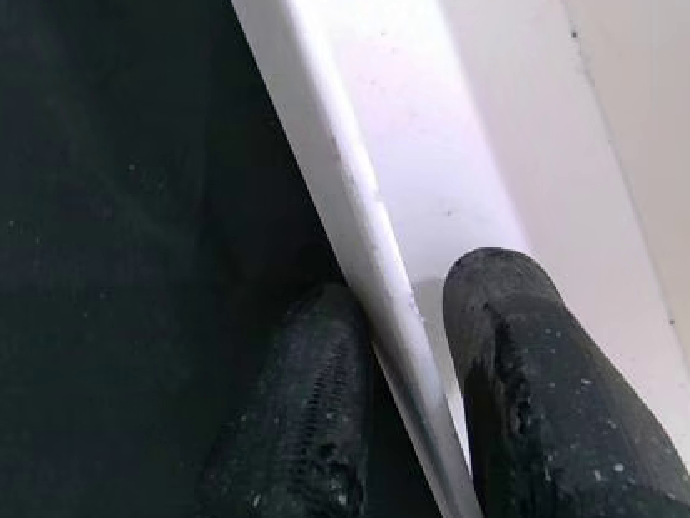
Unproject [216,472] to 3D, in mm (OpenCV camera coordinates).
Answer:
(-13, 21, 68)

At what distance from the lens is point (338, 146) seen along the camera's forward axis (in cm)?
7.1

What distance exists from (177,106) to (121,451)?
0.181ft

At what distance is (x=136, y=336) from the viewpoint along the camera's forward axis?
109 millimetres

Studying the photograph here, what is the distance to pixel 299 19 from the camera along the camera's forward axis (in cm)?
6.9

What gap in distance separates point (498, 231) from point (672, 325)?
0.157 ft

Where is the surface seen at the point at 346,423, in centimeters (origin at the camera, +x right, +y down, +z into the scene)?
(0.0, 1.8, 7.6)

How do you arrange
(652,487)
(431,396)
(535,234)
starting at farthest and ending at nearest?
(535,234), (431,396), (652,487)

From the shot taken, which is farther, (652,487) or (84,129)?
(84,129)

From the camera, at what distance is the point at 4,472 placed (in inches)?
4.31

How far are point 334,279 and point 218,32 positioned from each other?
0.046 metres

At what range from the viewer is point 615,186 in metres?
0.151

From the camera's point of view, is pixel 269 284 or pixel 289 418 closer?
pixel 289 418

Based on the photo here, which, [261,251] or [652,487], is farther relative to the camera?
[261,251]

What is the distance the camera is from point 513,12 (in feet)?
0.460

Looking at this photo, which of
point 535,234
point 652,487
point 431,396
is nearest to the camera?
point 652,487

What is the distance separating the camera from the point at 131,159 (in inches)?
4.43

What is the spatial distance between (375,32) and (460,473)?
0.244 feet

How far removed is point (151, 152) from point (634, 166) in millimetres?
107

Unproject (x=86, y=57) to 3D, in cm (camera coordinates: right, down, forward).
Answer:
(-4.3, -3.3, 11.1)

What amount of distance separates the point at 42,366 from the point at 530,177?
96 mm

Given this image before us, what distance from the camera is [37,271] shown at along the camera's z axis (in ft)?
0.361

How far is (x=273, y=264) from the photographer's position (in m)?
0.110
